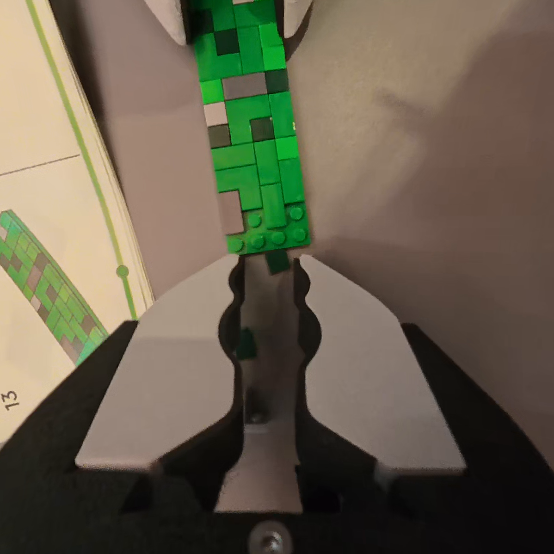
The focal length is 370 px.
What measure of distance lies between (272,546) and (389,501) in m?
0.023

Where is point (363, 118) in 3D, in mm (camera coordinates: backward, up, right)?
(-145, 60, 32)

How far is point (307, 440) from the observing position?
7.2cm

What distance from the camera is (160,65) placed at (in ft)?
0.466

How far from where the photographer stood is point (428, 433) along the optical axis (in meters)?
0.069

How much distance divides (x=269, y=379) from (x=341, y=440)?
86 mm

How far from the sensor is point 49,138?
136 millimetres

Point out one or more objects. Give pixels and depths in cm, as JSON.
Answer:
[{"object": "dark tile", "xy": [277, 261], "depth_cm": 14.7}]

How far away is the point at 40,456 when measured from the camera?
62 mm

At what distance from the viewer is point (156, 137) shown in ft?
0.471

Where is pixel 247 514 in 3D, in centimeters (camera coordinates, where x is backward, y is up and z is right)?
(-5.2, -3.4, -0.4)

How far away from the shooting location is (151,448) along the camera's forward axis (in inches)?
2.52

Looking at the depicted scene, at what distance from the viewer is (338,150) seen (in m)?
0.146

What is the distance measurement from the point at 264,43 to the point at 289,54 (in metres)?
0.011
